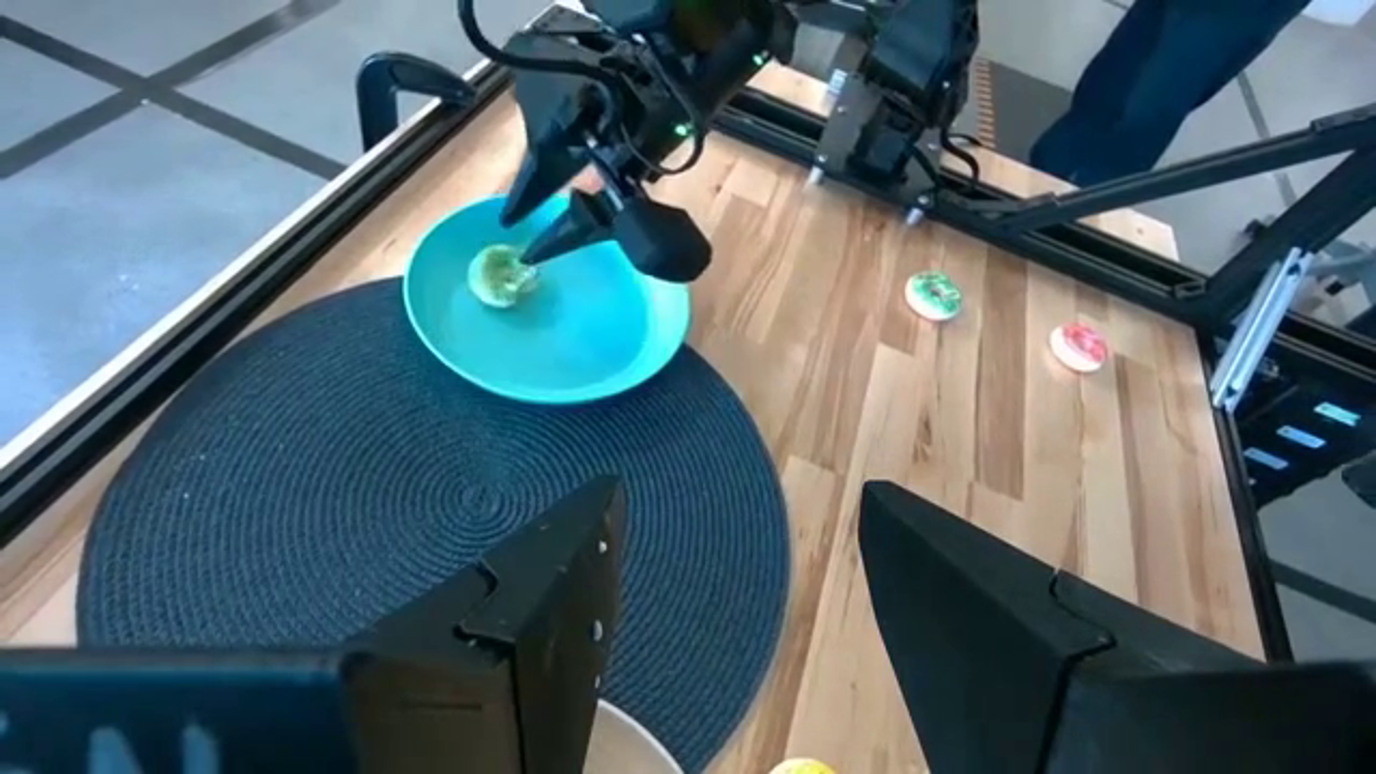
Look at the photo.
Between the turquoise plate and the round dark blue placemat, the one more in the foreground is the round dark blue placemat.
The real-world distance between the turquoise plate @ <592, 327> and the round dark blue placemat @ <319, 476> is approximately 21.0 centimetres.
